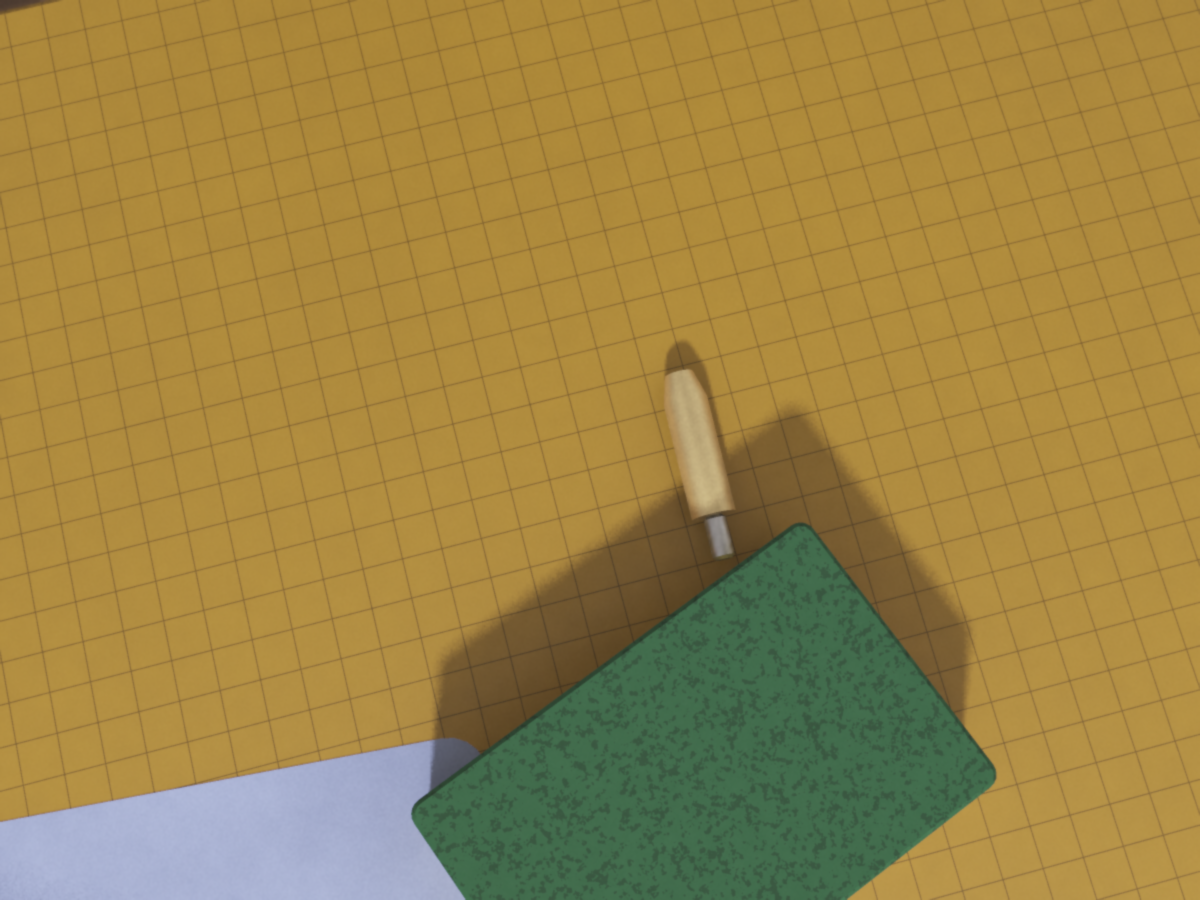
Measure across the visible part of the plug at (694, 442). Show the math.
Real size ≈ 4.8 cm
Opposite edges: (677, 371), (724, 559)
Apparent size = √((724 - 677)² + (559 - 371)²) = 194 px
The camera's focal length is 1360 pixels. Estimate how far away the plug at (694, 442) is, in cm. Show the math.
Distance from the camera = focal length × real size / apparent size = 1360 × 4.8 / 194 = 33.6 cm
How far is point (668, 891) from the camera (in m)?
0.291
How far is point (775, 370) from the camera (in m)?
0.346
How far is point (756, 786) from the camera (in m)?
0.296
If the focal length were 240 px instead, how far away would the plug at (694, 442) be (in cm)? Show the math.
Distance from the camera = focal length × real size / apparent size = 240 × 4.8 / 194 = 5.9 cm
